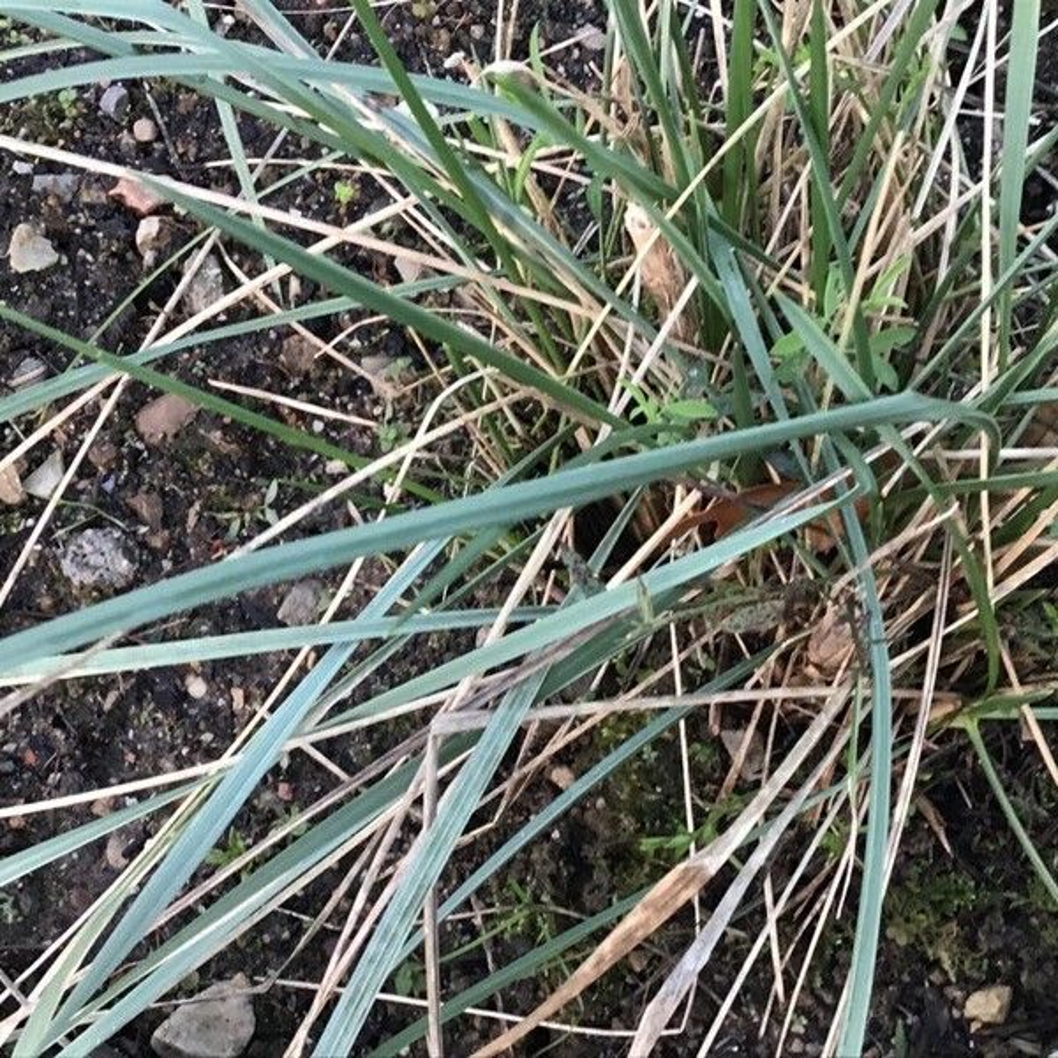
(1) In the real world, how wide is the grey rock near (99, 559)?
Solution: 2cm
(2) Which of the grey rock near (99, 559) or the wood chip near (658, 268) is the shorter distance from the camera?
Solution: the wood chip
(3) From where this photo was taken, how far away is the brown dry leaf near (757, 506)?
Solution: 44cm
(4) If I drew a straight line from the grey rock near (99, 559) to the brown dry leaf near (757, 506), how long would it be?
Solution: 20cm
